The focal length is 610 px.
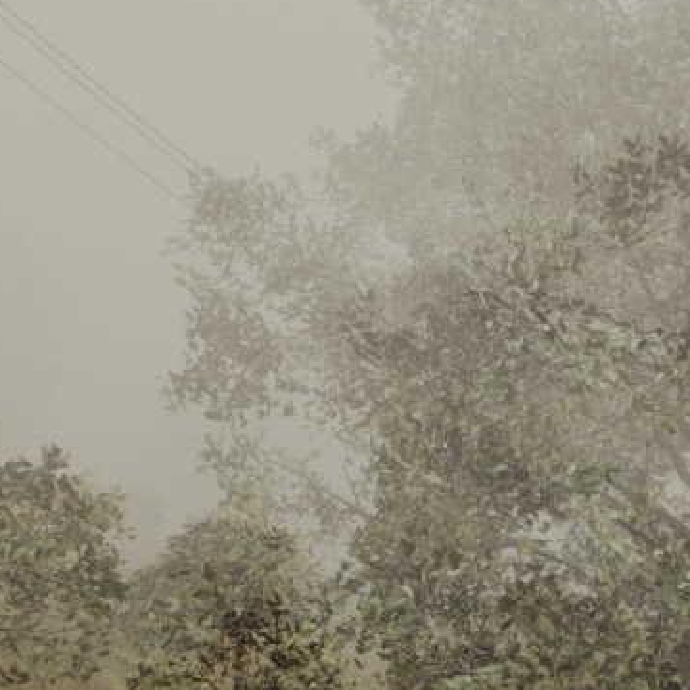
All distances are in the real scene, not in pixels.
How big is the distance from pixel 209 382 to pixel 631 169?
881 centimetres

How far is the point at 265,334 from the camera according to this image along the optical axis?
12.2 m

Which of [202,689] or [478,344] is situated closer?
[202,689]

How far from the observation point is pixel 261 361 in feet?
42.0

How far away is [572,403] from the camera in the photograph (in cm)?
815

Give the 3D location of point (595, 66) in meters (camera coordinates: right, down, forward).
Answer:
(3.72, -4.02, 9.12)

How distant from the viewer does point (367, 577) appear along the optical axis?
345 inches

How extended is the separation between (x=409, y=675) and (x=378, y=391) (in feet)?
14.2

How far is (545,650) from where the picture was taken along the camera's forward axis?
23.2 ft

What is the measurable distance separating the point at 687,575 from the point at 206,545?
811 centimetres

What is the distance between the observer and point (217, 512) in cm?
2133

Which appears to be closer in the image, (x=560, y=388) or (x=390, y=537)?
(x=390, y=537)

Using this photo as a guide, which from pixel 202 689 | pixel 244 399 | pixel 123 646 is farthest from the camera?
pixel 244 399

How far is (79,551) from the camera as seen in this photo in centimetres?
869

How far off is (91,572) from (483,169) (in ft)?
31.7

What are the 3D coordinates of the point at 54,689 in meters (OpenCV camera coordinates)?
(-3.32, 4.04, 7.30)

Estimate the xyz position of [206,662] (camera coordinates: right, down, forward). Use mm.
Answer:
(-1331, 3132, 5941)

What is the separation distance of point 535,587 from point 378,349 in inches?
157

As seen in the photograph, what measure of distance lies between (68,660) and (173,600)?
3251 millimetres

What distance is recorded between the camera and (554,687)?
653 centimetres

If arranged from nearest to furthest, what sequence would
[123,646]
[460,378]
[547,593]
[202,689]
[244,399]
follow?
1. [202,689]
2. [460,378]
3. [547,593]
4. [123,646]
5. [244,399]

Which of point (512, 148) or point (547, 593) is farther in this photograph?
point (512, 148)
